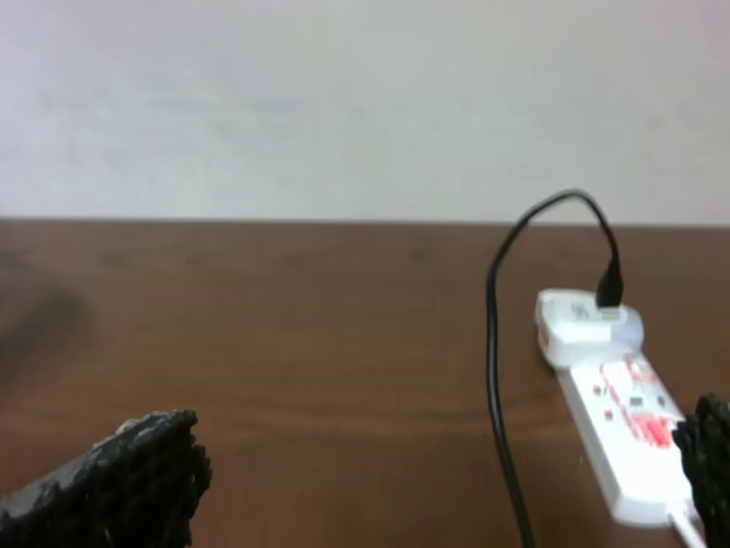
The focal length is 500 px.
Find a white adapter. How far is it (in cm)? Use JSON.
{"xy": [624, 410], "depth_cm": 31.2}
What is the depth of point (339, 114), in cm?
56.8
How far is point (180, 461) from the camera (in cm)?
9.1
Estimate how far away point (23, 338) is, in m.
0.409
